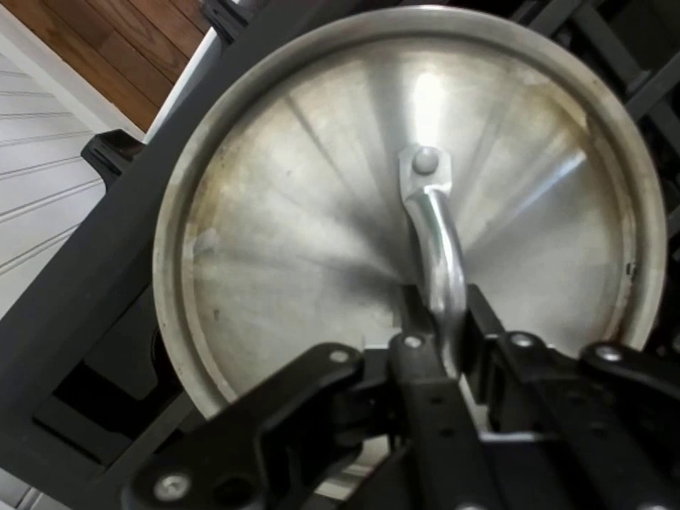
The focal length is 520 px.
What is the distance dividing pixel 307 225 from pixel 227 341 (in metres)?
0.052

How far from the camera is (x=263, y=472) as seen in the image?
0.288 ft

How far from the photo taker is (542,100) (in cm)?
17.2

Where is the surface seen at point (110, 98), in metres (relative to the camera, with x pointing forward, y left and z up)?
(1.120, 0.493, 0.335)

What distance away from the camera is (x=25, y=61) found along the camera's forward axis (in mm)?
927

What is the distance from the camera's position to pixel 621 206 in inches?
7.10

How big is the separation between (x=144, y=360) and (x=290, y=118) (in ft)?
0.474

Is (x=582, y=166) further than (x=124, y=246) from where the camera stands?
No

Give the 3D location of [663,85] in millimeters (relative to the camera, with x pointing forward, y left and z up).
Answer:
(208, -130, 68)

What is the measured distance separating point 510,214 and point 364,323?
62 mm

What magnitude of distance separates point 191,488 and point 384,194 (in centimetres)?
11.5

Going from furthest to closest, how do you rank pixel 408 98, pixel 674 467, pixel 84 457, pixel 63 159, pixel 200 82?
pixel 63 159
pixel 84 457
pixel 200 82
pixel 408 98
pixel 674 467

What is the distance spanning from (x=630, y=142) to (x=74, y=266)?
0.213 meters

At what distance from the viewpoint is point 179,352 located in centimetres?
18.5

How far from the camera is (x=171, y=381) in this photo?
25.3 centimetres

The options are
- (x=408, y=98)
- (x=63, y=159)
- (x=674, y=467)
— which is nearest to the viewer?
(x=674, y=467)

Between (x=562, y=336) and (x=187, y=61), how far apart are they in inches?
43.55

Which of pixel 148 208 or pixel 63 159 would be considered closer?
pixel 148 208

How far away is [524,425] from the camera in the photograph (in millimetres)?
104

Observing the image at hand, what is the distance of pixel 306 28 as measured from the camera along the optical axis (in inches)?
7.42

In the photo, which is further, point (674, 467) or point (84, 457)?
point (84, 457)

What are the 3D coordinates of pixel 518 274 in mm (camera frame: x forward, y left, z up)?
(178, -61, -7)

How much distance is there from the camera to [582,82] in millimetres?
167
